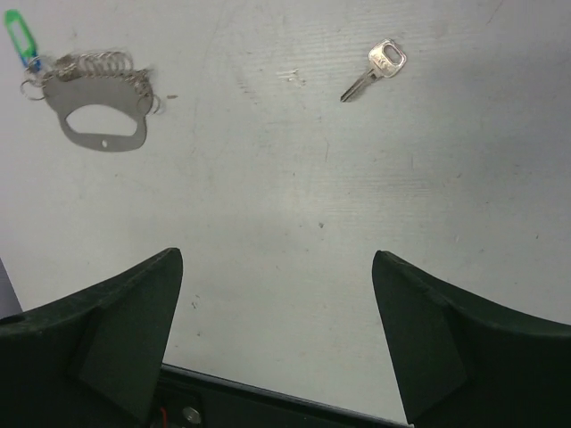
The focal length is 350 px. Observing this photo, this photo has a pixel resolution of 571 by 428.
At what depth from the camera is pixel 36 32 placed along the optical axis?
36.7 cm

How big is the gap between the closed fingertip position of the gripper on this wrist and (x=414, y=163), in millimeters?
174

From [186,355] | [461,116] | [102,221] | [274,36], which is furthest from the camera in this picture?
[186,355]

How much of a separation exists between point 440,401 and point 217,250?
313mm

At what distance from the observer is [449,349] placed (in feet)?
0.27

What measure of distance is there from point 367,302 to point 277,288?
9.3 cm

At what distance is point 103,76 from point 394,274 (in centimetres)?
36.0

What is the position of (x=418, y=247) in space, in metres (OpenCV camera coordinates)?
(0.115, 0.029, 0.297)

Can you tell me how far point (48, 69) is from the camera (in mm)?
378

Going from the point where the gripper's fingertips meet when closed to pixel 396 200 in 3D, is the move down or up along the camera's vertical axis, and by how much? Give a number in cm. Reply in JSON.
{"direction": "up", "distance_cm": 2.9}

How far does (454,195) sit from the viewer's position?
10.73 inches

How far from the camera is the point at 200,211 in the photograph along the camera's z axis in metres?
0.37

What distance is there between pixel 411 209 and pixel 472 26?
0.14 meters

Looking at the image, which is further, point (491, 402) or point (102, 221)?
point (102, 221)

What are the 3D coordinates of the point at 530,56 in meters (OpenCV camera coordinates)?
(0.161, -0.102, 0.226)

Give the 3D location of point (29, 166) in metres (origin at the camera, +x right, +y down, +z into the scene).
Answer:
(-0.327, -0.060, 0.447)

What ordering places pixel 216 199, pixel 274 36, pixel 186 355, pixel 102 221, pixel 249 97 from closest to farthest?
pixel 274 36
pixel 249 97
pixel 216 199
pixel 102 221
pixel 186 355

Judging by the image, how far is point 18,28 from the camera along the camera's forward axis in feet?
1.23

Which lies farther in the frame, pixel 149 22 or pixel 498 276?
pixel 149 22

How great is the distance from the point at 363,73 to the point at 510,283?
20.3cm

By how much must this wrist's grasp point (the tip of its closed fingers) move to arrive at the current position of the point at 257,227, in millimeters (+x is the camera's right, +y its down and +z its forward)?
(-23, -4, 202)

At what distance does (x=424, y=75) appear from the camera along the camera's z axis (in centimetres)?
25.2

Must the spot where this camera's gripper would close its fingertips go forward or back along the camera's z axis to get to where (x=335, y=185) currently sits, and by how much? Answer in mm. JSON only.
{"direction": "forward", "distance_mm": 156}

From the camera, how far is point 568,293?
266 millimetres

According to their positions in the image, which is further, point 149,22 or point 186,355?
point 186,355

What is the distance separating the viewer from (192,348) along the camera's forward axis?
45.5 centimetres

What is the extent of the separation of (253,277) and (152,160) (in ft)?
0.54
